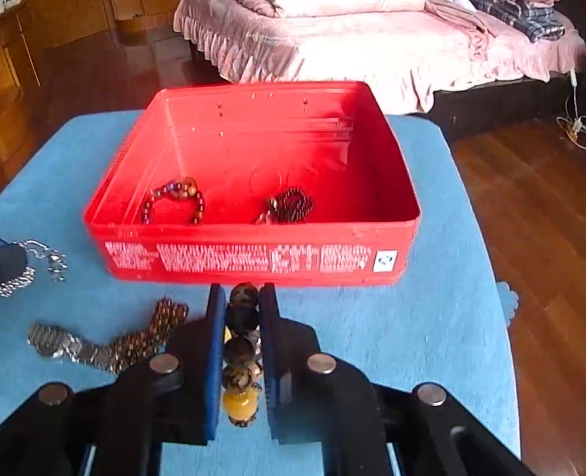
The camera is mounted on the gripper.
Depth ordering question: the metal watch at x=65, y=346 in front of the bed at x=357, y=47 relative to the camera?
Yes.
what depth is the red tin at x=252, y=258 at
I need it in meters. Number only.
0.254
What's the depth of the spot at x=295, y=407 in this frame? I need it in meters. Number only.
0.069
What distance separates the spot at x=531, y=277 from the camera? I need it in meters. Number only.
0.894
Find the depth of the spot at x=106, y=411. I need it in meters. Number only.
0.056
Straight-line distance, the red tin at x=252, y=258 to the metal watch at x=65, y=346? I need it in meters. Number only.
0.162
How do the spot at x=333, y=324 and the spot at x=424, y=23 compare, which is closer to the camera?
spot at x=333, y=324
Estimate, in the real 3D scene, the distance from the spot at x=333, y=324 to the spot at x=388, y=333. I need it in meters. Number only.
0.041
